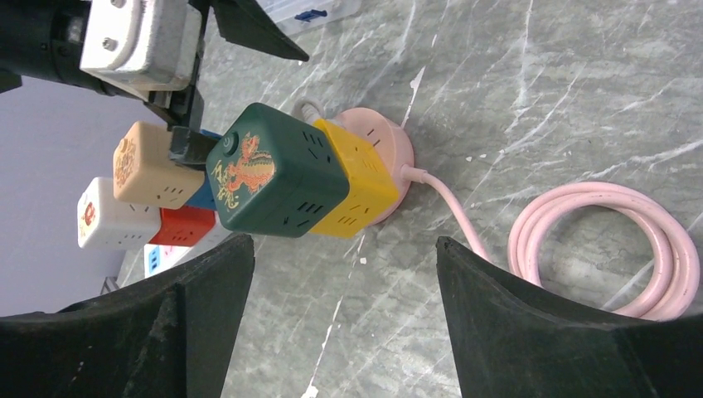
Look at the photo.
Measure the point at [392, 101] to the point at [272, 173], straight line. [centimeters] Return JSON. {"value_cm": 18.4}
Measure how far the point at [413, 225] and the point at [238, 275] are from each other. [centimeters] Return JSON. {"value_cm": 18.1}
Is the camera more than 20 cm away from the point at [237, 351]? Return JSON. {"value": true}
